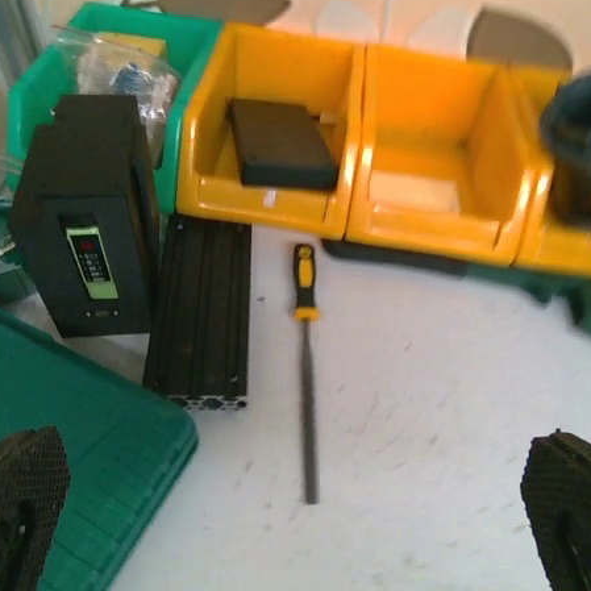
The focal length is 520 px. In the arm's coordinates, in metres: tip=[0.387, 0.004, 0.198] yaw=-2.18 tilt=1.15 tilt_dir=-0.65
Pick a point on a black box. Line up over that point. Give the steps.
Black box: at (84, 216)
Going straight down, the gripper lands: below the picture
Offset right in the picture ≈ -0.097 m
Offset up in the picture ≈ 0.147 m
Picture right, in the arm's axes = (cos(yaw), sin(yaw)) = (cos(-2.18), sin(-2.18)) = (-0.572, -0.820)
Picture up, in the arm's axes = (-sin(yaw), cos(yaw)) = (0.820, -0.572)
Move = offset right * picture right + offset up * picture up = -0.097 * (-0.572, -0.820) + 0.147 * (0.820, -0.572) = (0.176, -0.005) m
New position = tip + move = (0.387, 0.004) + (0.176, -0.005) = (0.563, -0.001) m
Length of the move = sqrt(0.176^2 + (-0.005)^2) = 0.176 m
Lined up already (within 0.02 m)? 0.176 >= 0.02, so no
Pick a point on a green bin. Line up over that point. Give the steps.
Green bin: at (98, 51)
Going straight down, the gripper lands: below the picture
Offset right in the picture ≈ -0.148 m
Offset up in the picture ≈ 0.355 m
Picture right, in the arm's axes = (cos(yaw), sin(yaw)) = (cos(-2.18), sin(-2.18)) = (-0.572, -0.820)
Picture up, in the arm's axes = (-sin(yaw), cos(yaw)) = (0.820, -0.572)
Move = offset right * picture right + offset up * picture up = -0.148 * (-0.572, -0.820) + 0.355 * (0.820, -0.572) = (0.376, -0.082) m
New position = tip + move = (0.387, 0.004) + (0.376, -0.082) = (0.763, -0.078) m
Length of the move = sqrt(0.376^2 + (-0.082)^2) = 0.385 m
Lined up already (within 0.02 m)? 0.385 >= 0.02, so no
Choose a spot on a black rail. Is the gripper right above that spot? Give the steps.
Black rail: at (203, 309)
Going straight down, the gripper lands: below the picture
Offset right in the picture ≈ -0.047 m
Offset up in the picture ≈ 0.160 m
Picture right, in the arm's axes = (cos(yaw), sin(yaw)) = (cos(-2.18), sin(-2.18)) = (-0.572, -0.820)
Picture up, in the arm's axes = (-sin(yaw), cos(yaw)) = (0.820, -0.572)
Move = offset right * picture right + offset up * picture up = -0.047 * (-0.572, -0.820) + 0.160 * (0.820, -0.572) = (0.158, -0.053) m
New position = tip + move = (0.387, 0.004) + (0.158, -0.053) = (0.545, -0.049) m
Length of the move = sqrt(0.158^2 + (-0.053)^2) = 0.167 m
Lined up (within 0.02 m)? 0.167 >= 0.02, so no
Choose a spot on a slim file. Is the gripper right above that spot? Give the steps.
Slim file: at (306, 381)
Going straight down, the gripper lands: below the picture
Offset right in the picture ≈ 0.020 m
Offset up in the picture ≈ 0.122 m
Picture right, in the arm's axes = (cos(yaw), sin(yaw)) = (cos(-2.18), sin(-2.18)) = (-0.572, -0.820)
Picture up, in the arm's axes = (-sin(yaw), cos(yaw)) = (0.820, -0.572)
Move = offset right * picture right + offset up * picture up = 0.020 * (-0.572, -0.820) + 0.122 * (0.820, -0.572) = (0.089, -0.086) m
New position = tip + move = (0.387, 0.004) + (0.089, -0.086) = (0.476, -0.082) m
Length of the move = sqrt(0.089^2 + (-0.086)^2) = 0.124 m
Lined up (within 0.02 m)? 0.124 >= 0.02, so no
